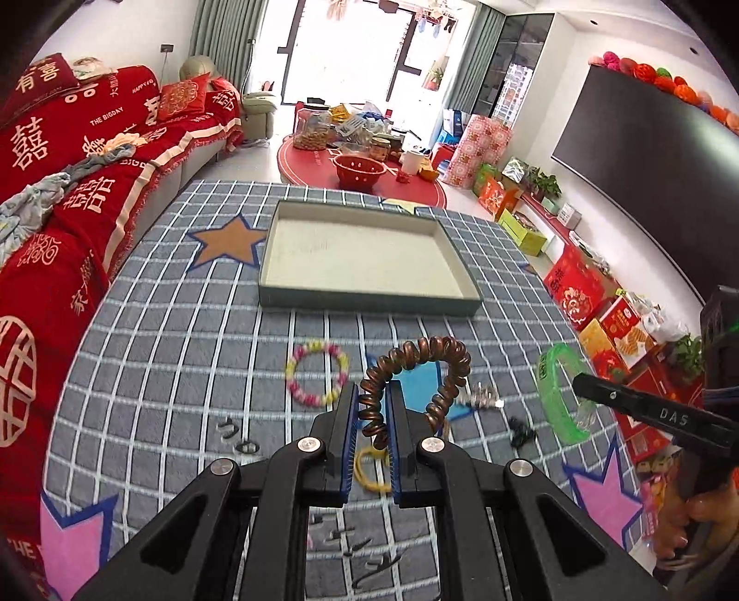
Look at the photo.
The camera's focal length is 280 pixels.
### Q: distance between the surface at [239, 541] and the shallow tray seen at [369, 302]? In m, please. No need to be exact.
about 0.29 m

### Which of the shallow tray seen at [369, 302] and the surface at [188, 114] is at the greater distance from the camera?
the surface at [188, 114]

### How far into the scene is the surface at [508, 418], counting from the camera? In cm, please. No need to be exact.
about 29 cm

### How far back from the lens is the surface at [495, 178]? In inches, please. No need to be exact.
about 87 in

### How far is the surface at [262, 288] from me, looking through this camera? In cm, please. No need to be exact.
about 29 cm

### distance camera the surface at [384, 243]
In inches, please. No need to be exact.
about 18 in

